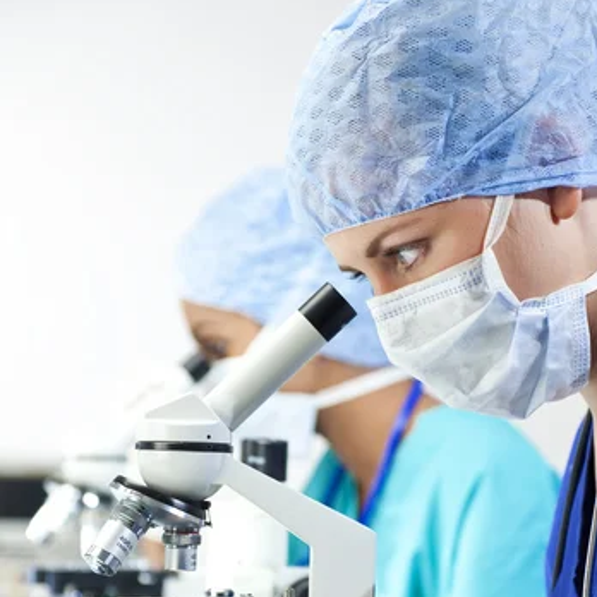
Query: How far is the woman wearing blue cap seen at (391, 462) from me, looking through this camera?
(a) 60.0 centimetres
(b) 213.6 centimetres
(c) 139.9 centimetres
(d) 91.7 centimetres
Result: b
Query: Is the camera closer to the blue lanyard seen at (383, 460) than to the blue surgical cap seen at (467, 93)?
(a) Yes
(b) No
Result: b
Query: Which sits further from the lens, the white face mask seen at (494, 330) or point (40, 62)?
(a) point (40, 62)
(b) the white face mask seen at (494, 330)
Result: a
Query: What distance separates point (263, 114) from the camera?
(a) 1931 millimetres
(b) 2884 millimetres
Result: b
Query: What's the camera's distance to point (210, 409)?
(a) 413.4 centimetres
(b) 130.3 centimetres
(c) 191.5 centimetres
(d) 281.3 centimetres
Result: b
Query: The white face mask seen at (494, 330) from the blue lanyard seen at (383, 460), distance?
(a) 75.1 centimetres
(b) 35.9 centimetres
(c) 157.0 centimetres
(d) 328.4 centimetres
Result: a
